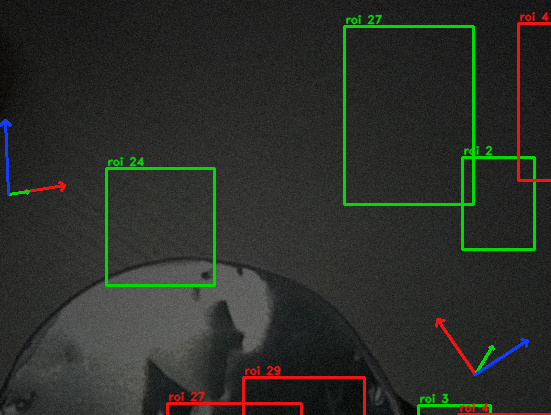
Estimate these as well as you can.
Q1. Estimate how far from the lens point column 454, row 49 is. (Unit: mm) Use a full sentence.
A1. The range from the camera to point column 454, row 49 is 274 millimetres.

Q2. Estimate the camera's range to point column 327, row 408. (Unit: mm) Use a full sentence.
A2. Point column 327, row 408 sits 100 millimetres from the camera.

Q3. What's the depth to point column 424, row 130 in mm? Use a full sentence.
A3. From the viewpoint of this photo, point column 424, row 130 is 267 millimetres away.

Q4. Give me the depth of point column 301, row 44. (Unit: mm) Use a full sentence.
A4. The camera depth at point column 301, row 44 is 270 millimetres.

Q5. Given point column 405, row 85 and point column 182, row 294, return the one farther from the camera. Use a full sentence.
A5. Between point column 405, row 85 and point column 182, row 294, the more distant from the lens is point column 405, row 85.

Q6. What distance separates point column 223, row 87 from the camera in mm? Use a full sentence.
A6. From the viewpoint of this photo, point column 223, row 87 is 264 millimetres away.

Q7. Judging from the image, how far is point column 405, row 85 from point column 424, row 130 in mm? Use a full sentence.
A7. The 3D distance between point column 405, row 85 and point column 424, row 130 comes to 17 millimetres.

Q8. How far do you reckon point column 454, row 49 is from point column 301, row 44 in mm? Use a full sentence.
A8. The Euclidean distance from point column 454, row 49 to point column 301, row 44 measures 52 millimetres.

